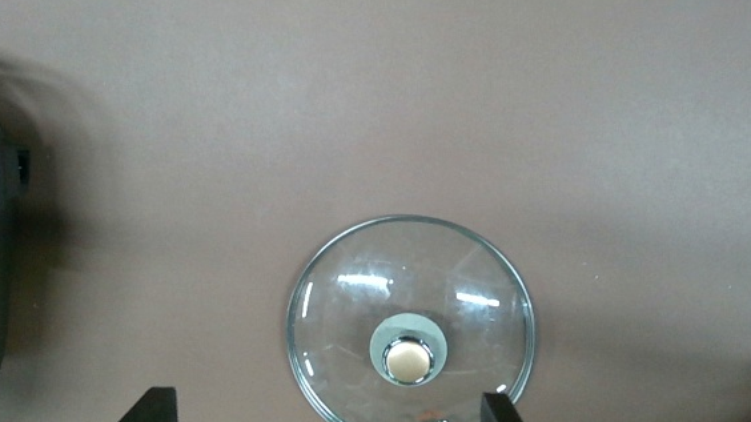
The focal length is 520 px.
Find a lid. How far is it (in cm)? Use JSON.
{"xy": [409, 334], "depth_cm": 45.6}
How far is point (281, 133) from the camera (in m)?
0.49
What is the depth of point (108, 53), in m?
0.50
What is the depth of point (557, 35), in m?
0.45
